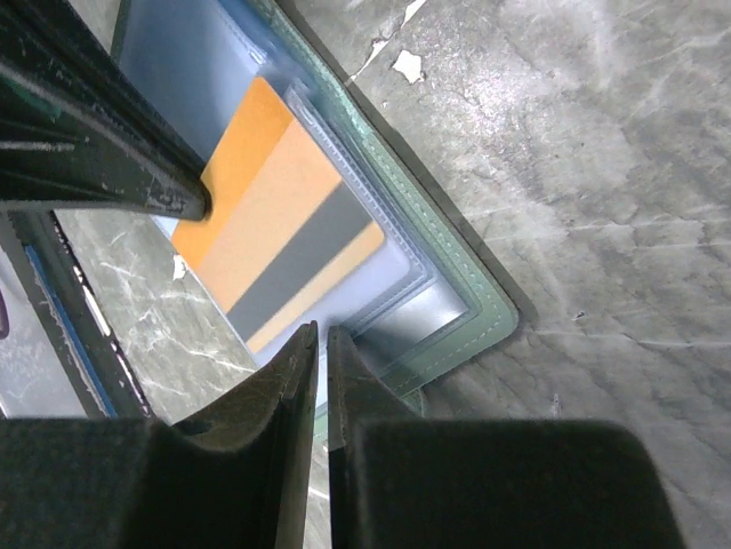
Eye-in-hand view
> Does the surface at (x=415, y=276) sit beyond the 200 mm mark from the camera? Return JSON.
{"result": false}
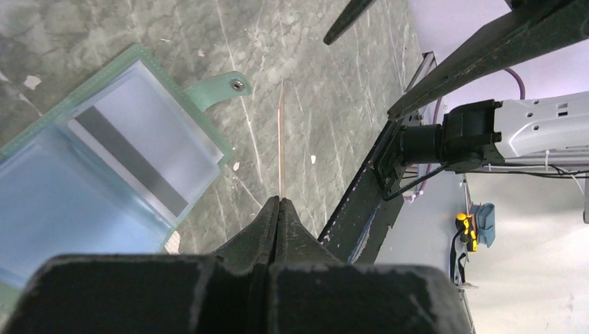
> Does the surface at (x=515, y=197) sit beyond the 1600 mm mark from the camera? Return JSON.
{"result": false}
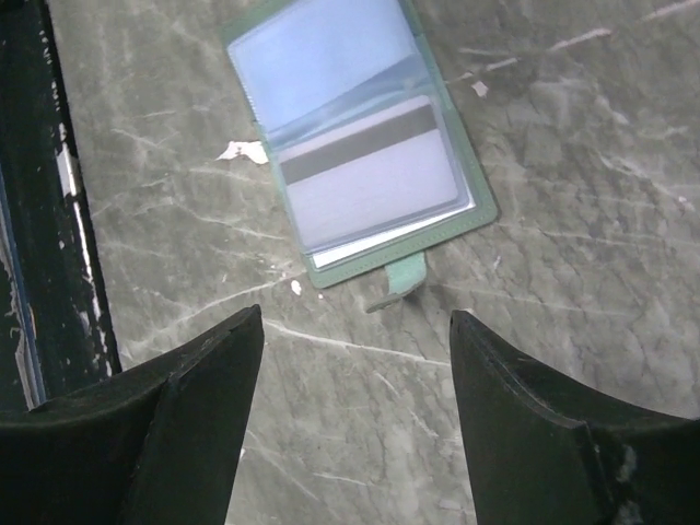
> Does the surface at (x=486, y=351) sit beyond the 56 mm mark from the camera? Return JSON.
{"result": true}
